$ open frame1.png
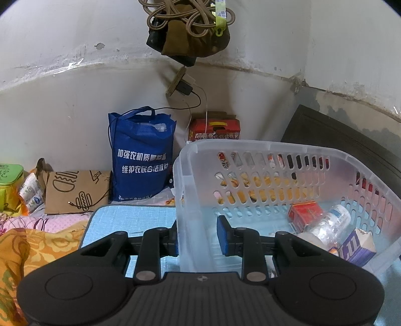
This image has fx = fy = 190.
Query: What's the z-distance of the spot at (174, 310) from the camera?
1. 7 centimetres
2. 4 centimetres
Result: 2
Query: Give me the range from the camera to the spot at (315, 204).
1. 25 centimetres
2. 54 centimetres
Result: 1
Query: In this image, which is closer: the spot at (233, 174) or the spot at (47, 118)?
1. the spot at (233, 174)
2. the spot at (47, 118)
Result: 1
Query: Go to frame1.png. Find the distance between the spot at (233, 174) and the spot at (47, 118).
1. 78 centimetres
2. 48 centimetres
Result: 1
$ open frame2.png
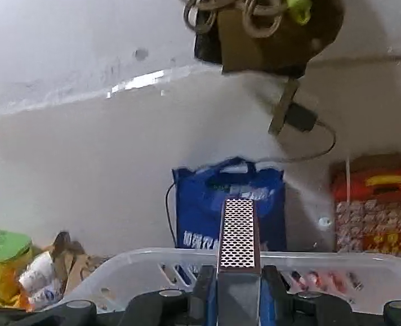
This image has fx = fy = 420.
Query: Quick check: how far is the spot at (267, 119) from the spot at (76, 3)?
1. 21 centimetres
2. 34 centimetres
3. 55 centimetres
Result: 3
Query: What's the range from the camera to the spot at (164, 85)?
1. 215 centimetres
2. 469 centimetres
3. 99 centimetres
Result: 3
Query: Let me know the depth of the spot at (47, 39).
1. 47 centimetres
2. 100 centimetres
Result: 2
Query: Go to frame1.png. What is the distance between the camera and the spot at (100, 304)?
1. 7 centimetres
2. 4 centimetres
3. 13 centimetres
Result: 2
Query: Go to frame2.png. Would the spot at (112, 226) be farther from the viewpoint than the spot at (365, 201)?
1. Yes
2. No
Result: 1
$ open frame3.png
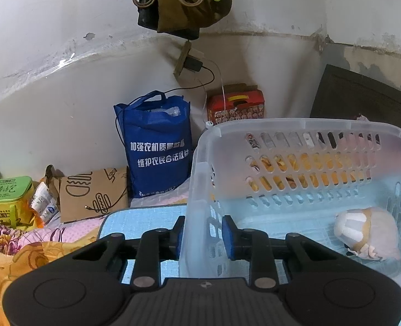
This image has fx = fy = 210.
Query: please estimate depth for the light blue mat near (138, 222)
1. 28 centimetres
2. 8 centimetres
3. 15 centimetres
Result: 1
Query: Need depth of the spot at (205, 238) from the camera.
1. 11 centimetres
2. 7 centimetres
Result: 1
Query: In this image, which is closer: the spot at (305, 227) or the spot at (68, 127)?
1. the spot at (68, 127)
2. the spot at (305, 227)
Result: 2
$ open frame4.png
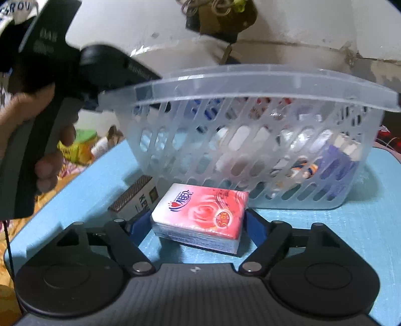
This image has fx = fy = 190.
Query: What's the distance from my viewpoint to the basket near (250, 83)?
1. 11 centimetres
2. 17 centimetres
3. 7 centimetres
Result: 1
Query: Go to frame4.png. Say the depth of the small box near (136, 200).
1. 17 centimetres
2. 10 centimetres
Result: 1
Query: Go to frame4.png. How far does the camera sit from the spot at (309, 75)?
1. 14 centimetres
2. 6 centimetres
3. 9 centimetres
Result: 3
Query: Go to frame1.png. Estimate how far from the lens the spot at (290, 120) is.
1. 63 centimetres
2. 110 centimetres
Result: 2
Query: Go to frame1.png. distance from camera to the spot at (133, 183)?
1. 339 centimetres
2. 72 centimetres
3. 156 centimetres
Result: 2
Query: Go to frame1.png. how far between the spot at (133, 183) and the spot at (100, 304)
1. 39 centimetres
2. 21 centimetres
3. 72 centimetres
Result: 3
